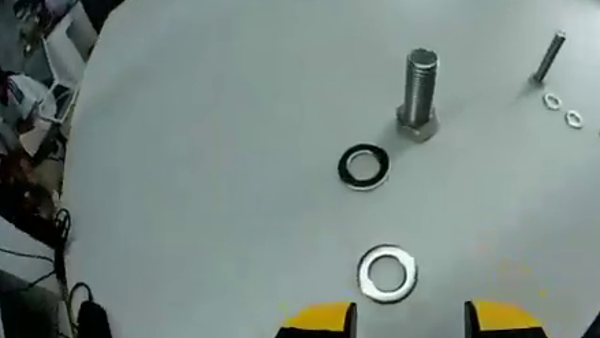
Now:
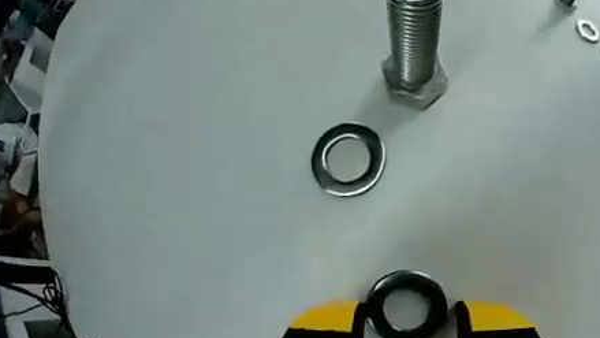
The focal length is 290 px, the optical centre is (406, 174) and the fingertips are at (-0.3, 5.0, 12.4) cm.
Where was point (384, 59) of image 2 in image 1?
[399, 105]
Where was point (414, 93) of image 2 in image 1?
[416, 130]
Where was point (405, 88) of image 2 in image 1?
[410, 126]
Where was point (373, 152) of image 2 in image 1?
[382, 164]
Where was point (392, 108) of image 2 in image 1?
[399, 138]
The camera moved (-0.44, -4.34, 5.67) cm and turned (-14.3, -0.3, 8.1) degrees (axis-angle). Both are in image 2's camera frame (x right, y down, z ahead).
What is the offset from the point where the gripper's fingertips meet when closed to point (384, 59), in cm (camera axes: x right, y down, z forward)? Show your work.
Same point in image 1: (399, 105)
Lens distortion: too large to triangulate
Depth ≈ 13.6 cm
Right of the camera ≈ -1.1 cm
Down from the camera ≈ -5.7 cm
Offset = (right, down, depth) - fingertips = (-1.1, -5.7, 13.6) - (-0.3, 5.0, 12.4) = (-0.8, -10.7, 1.2) cm
If I closed now, would that point be between the fingertips? no
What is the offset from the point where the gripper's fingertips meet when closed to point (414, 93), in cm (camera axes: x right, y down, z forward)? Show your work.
Same point in image 1: (416, 130)
Lens distortion: small
With the camera's turn undone = (416, 130) rotated by (14.3, 0.3, -8.1) degrees = (406, 50)
Parallax in y = 50 - 93 = -43 px
Pixels from centre = 50 - 174 = -124 px
Depth = (focal length * move down - pixels from centre * move ahead) / parallax = (290 * (-4.34) - (-124) * 5.67) / (-43) = (-1258.6 - (-703.08)) / (-43) = -555.52 / (-43) = 12.9 cm
Right of the camera = (x - centre x) * depth / focal length = (414 - 406) * 12.9 / 290 = 0.4 cm
Down from the camera = (y - centre y) * depth / focal length = (93 - 174) * 12.9 / 290 = -3.6 cm
Offset = (right, down, depth) - fingertips = (0.4, -3.6, 12.9) - (-0.3, 5.0, 12.4) = (0.7, -8.6, 0.5) cm
If I closed now, would that point be between the fingertips? no
